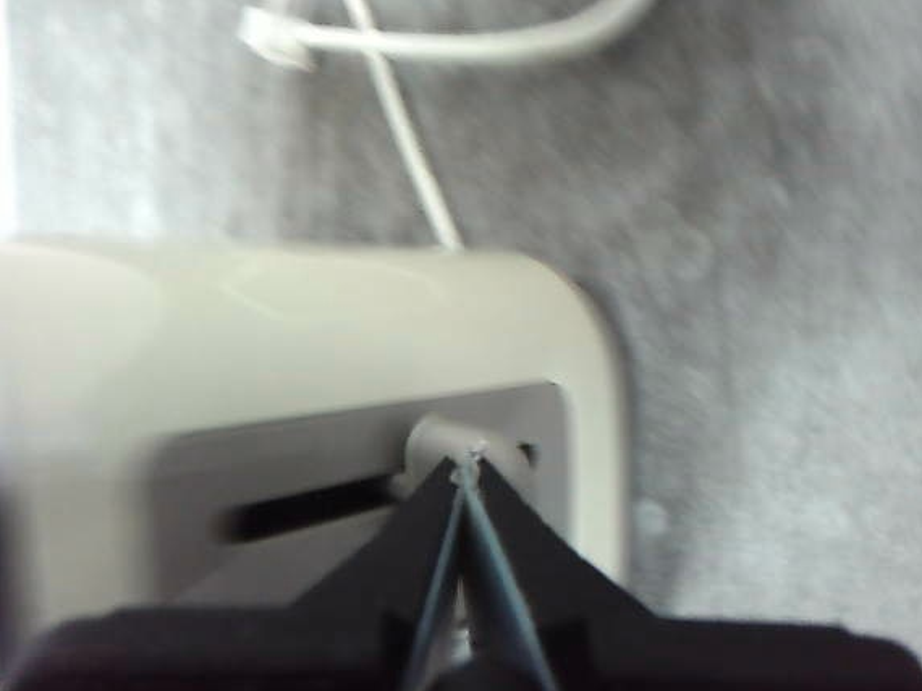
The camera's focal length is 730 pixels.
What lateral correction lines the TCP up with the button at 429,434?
Left by 10 mm
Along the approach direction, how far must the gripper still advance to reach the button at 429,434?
19 mm
